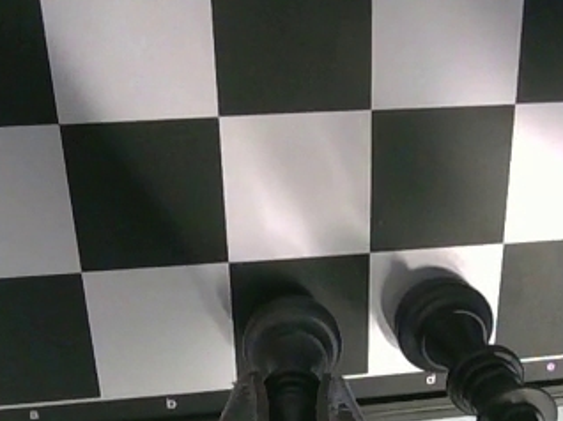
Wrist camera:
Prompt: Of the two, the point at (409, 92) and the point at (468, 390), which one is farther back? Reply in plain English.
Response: It would be the point at (409, 92).

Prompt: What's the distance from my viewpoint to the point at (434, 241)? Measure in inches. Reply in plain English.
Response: 6.9 inches or so.

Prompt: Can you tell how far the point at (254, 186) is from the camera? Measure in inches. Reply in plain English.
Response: Maybe 6.6 inches.

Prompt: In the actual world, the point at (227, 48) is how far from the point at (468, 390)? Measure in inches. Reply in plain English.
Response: It's about 3.6 inches.

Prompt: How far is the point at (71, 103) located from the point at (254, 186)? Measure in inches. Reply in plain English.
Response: It comes to 1.8 inches.

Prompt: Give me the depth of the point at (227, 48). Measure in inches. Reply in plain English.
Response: It's 6.2 inches away.

